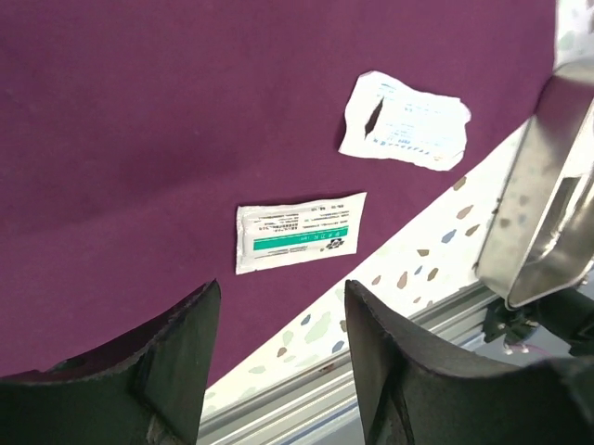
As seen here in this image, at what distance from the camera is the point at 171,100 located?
0.562 feet

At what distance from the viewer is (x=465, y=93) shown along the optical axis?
0.842 feet

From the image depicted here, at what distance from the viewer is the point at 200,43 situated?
16.6 centimetres

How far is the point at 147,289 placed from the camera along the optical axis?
0.211 m

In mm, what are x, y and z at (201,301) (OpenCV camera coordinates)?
(-33, 25, 118)

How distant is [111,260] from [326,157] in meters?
0.137

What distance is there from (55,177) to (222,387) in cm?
20.3

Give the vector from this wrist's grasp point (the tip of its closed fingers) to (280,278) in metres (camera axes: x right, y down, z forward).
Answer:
(-0.007, 0.013, 0.106)

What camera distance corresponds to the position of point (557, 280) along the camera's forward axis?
0.421m

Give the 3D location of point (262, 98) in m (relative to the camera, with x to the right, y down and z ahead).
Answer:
(-0.022, -0.067, 0.191)

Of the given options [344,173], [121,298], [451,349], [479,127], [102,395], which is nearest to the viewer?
[102,395]

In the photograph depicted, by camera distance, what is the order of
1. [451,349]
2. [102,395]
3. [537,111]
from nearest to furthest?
[102,395], [451,349], [537,111]

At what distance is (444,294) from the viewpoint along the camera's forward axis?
1.256ft

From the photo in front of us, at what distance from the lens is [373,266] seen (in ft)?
1.006

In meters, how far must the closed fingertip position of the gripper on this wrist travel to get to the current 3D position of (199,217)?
0.082

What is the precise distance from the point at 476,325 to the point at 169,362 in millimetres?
457

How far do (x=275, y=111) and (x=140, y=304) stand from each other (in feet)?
0.450

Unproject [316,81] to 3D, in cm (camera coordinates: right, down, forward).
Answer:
(0.7, -8.0, 20.0)

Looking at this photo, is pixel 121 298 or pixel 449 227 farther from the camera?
pixel 449 227

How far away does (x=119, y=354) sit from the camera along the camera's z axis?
0.077m

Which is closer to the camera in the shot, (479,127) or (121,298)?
(121,298)

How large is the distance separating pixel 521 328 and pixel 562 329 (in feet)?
0.207

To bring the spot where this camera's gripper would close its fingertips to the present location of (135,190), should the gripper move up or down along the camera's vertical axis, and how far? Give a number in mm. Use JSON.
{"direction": "up", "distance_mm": 42}

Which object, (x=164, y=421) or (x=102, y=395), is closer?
(x=102, y=395)

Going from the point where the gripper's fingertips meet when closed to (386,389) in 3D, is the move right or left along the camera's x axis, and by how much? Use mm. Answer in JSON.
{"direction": "right", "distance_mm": 27}

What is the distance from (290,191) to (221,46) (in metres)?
0.090

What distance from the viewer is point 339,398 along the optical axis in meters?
0.379
